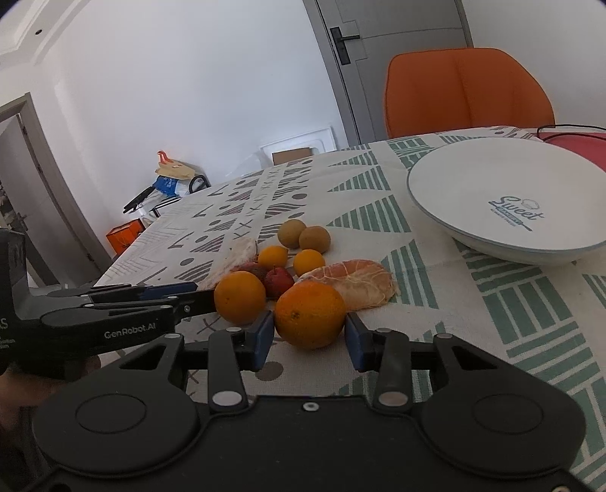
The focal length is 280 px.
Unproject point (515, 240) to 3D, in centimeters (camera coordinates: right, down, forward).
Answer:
(15.3, -0.7, 17.2)

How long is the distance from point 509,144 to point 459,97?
0.466 meters

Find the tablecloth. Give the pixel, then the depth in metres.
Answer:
[530,314], 0.129 metres

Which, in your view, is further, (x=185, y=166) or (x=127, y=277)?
(x=185, y=166)

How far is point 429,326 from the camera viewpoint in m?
0.152

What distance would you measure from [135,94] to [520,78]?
7.067 ft

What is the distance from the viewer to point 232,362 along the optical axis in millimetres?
73

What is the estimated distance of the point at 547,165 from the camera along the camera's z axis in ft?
0.670

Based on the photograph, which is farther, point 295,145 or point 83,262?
point 83,262

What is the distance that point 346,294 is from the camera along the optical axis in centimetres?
18.1

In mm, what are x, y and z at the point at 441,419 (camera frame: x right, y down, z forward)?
(27, 35, 46)

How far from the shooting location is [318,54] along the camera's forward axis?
1.300 m

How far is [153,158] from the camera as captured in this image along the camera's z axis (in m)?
1.782

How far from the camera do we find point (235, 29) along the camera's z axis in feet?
4.040

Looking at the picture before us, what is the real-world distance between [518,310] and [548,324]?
0.023m

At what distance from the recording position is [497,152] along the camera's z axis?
244 millimetres

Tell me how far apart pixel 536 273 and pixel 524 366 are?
75 millimetres

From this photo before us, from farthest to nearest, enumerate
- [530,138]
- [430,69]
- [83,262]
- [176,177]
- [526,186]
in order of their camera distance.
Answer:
1. [83,262]
2. [176,177]
3. [430,69]
4. [530,138]
5. [526,186]
